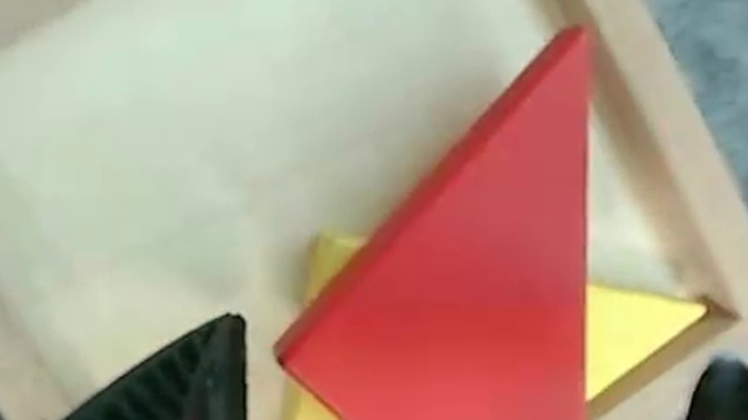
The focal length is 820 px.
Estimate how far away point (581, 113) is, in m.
0.124
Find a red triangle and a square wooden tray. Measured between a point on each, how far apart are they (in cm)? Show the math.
Red triangle: pixel (443, 342), depth ≈ 12.1 cm
Square wooden tray: pixel (95, 146), depth ≈ 12.7 cm
Offset in the image plane ≈ 6.0 cm
Depth offset = 12.7 - 12.1 = 0.6 cm
Straight-line distance = √(offset in the image plane² + depth offset²) = √(6.0² + 0.6²) = 6.0 cm
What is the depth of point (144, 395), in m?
0.102
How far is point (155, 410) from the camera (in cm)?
9.9
